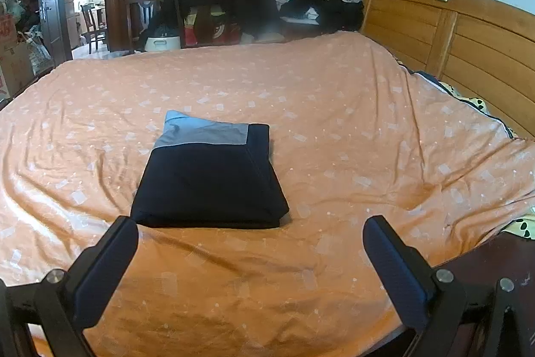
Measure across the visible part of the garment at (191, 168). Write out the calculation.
Real size ≈ 25.3 cm
Endpoints: (145, 168), (273, 170)
Apparent size = √((273 − 145)² + (170 − 168)²) = 128 px
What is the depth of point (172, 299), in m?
0.29
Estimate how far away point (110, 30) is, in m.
1.89
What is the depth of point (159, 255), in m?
0.35
